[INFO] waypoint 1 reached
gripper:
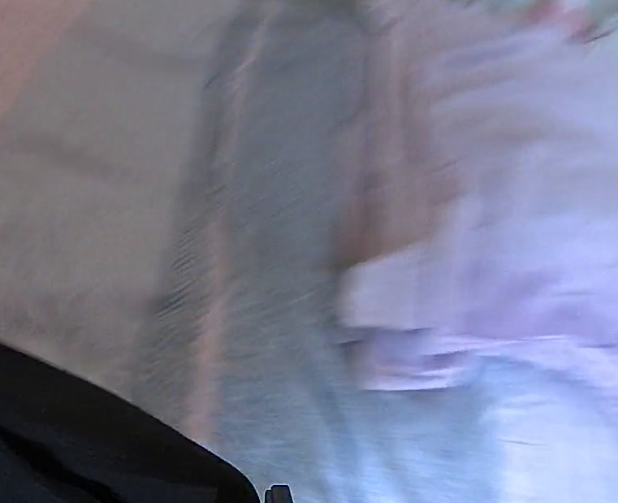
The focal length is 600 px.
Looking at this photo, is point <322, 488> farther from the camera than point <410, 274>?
no
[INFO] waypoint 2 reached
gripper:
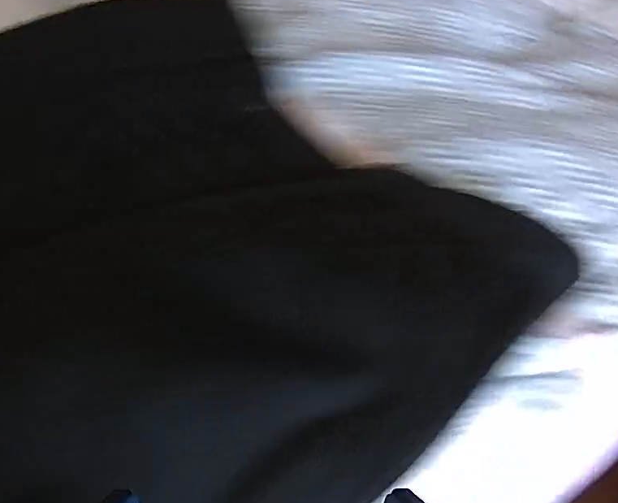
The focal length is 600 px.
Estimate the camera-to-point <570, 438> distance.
33.1 centimeters
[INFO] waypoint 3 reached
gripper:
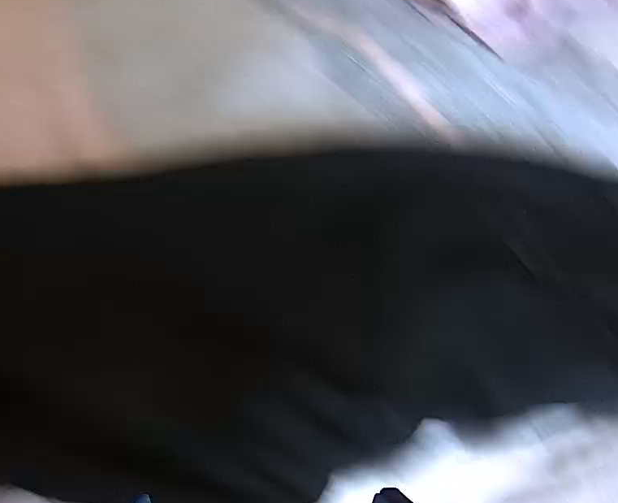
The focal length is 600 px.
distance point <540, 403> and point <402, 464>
9.5 centimeters
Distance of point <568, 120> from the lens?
59.4 centimeters
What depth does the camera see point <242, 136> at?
47.3 centimeters
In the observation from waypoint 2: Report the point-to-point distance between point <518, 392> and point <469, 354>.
3.8 centimeters
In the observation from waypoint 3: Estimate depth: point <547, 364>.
32.3 centimeters
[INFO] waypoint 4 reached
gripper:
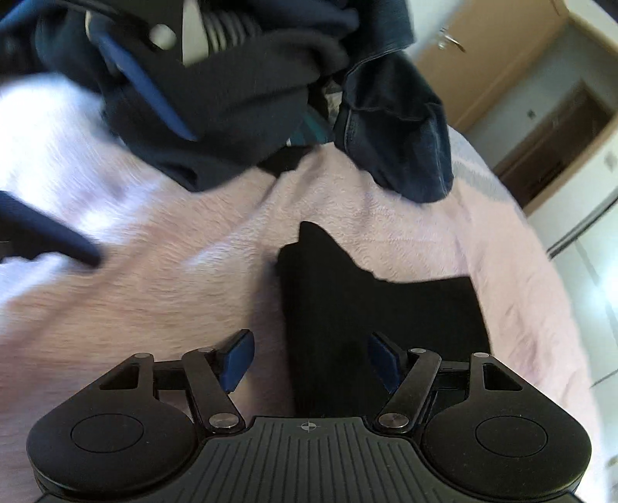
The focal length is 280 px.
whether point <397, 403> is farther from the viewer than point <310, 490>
yes
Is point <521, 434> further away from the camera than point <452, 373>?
no
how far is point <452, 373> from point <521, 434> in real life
4.0 centimeters
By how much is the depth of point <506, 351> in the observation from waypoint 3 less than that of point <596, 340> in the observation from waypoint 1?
22.5 centimeters
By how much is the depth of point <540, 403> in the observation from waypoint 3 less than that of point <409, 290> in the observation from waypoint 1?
24.4 centimeters
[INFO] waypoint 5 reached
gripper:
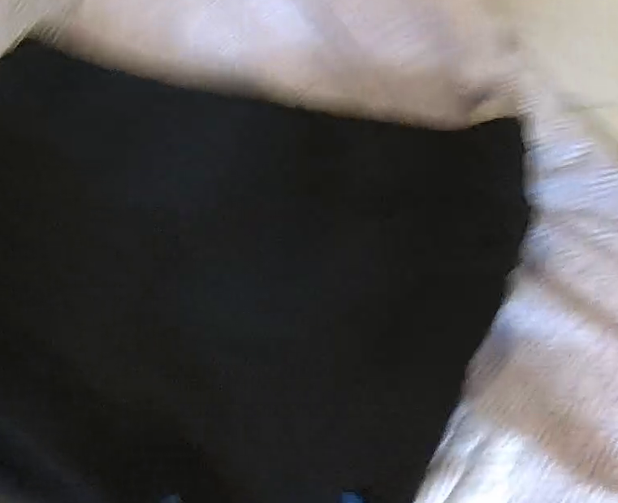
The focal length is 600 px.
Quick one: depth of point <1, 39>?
48.6 centimeters
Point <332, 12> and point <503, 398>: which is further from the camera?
point <332, 12>
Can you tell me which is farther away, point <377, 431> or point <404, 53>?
point <404, 53>
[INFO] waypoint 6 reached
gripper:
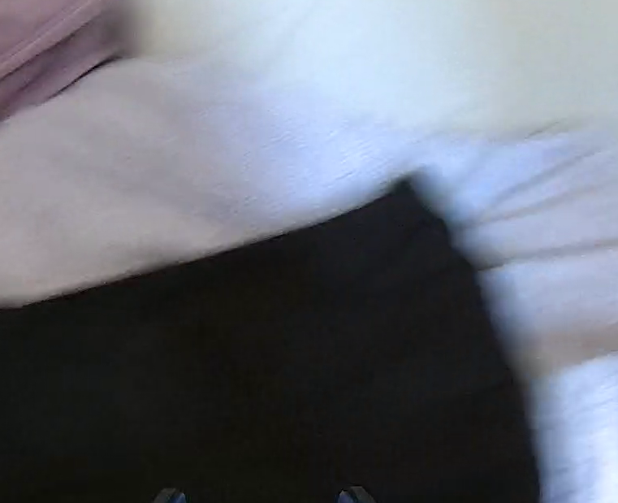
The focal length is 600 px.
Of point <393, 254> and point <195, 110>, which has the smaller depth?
point <393, 254>
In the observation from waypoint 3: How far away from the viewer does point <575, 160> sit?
55.0 centimeters
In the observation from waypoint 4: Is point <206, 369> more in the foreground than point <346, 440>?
no
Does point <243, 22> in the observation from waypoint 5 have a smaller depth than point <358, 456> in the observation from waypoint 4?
no
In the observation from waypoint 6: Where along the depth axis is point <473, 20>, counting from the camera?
39.2 centimeters
